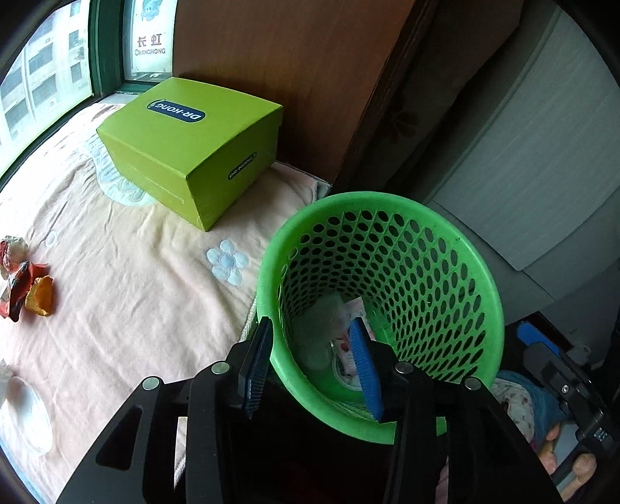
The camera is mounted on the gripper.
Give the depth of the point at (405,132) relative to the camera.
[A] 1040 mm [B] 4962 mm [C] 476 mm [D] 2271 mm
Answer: C
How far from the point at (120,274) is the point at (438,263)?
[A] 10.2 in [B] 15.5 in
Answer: B
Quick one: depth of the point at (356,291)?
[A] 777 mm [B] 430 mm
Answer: B
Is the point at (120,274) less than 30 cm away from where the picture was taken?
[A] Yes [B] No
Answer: A
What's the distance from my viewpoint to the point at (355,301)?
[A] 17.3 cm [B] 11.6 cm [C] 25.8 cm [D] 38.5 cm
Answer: D
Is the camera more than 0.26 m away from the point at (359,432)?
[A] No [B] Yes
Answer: A
